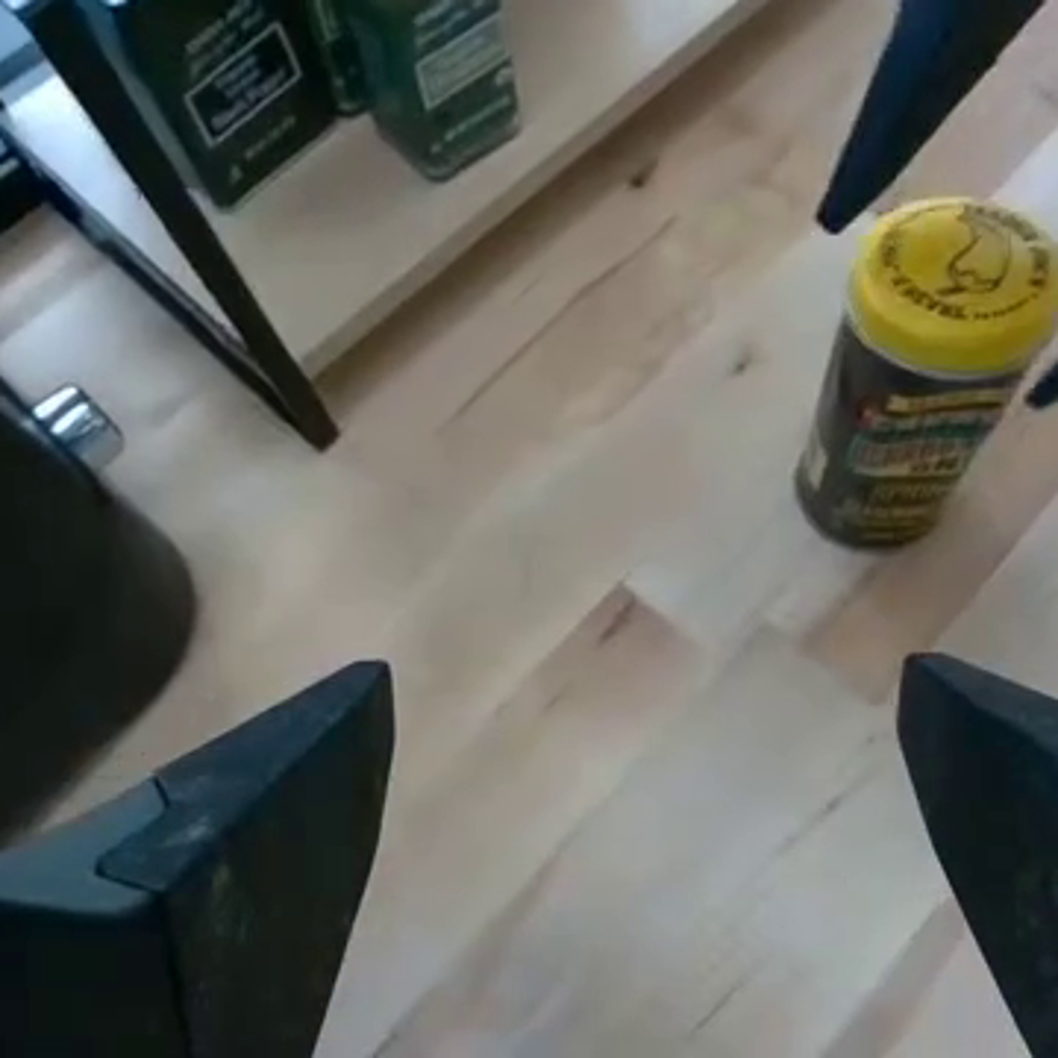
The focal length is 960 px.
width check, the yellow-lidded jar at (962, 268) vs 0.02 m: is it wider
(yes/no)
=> Yes.
